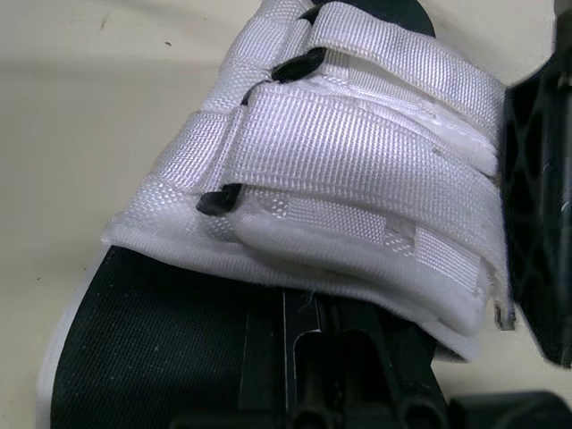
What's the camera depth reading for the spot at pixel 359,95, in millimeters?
approximately 75 millimeters
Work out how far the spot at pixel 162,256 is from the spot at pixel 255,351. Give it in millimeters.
approximately 27 millimeters
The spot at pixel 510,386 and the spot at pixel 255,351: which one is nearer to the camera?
the spot at pixel 255,351
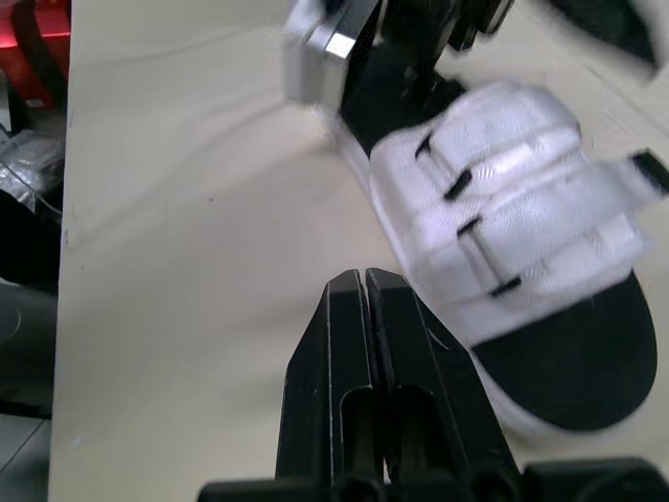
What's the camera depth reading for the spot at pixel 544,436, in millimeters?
approximately 150 millimeters
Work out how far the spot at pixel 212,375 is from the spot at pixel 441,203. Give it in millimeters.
approximately 118 millimeters
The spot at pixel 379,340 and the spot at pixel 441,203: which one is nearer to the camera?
the spot at pixel 379,340
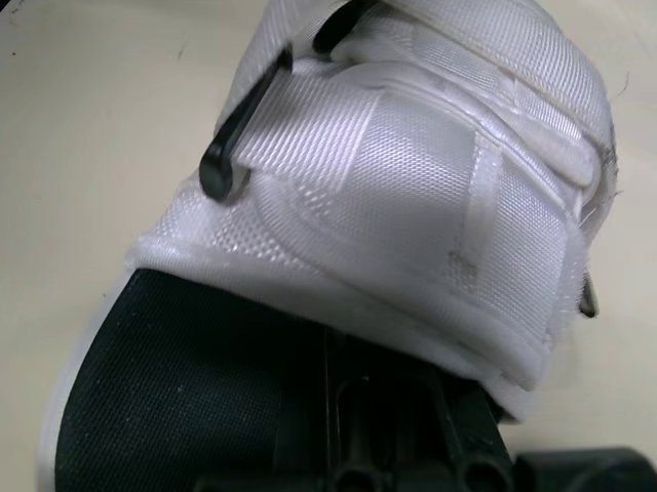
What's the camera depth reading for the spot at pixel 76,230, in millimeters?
approximately 96 millimeters
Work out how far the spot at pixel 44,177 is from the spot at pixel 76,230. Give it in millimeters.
approximately 17 millimeters
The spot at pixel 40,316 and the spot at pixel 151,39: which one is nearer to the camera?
the spot at pixel 40,316
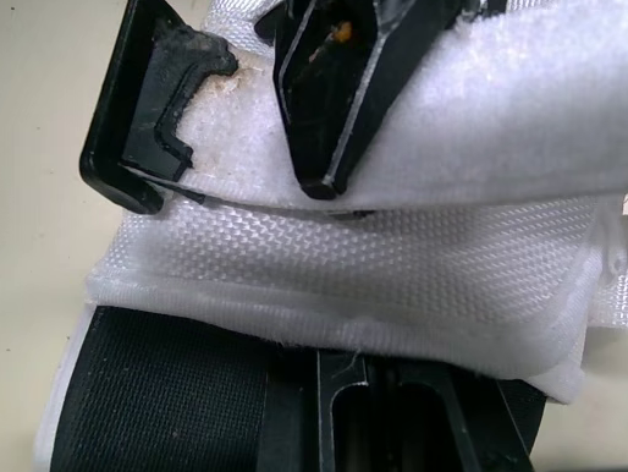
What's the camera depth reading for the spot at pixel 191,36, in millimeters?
approximately 72 millimeters
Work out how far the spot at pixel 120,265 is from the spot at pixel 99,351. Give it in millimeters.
approximately 14 millimeters
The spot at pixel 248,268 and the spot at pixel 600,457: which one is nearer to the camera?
the spot at pixel 248,268
